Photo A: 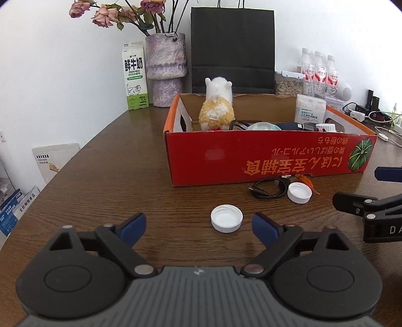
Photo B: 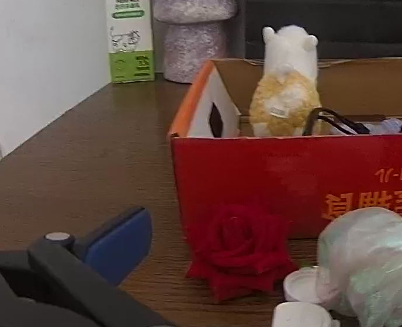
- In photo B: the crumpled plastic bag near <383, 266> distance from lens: 6.4 inches
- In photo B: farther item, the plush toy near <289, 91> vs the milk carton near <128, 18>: The milk carton
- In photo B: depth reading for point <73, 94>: 32.3 inches
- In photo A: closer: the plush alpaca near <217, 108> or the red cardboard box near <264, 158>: The red cardboard box
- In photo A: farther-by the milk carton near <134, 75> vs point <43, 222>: 14.0 inches
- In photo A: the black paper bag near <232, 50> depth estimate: 18.3 inches
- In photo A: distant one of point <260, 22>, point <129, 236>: Point <260, 22>
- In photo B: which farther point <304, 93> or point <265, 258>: Point <304, 93>
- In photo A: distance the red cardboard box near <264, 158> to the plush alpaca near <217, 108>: 4.2 inches
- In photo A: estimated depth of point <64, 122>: 27.7 inches
